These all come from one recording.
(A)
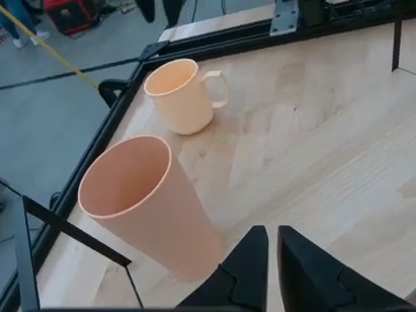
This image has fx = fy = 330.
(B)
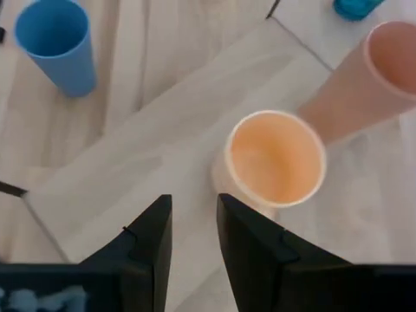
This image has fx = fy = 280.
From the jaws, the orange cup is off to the right as seen in the photo.
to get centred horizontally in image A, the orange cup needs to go right.
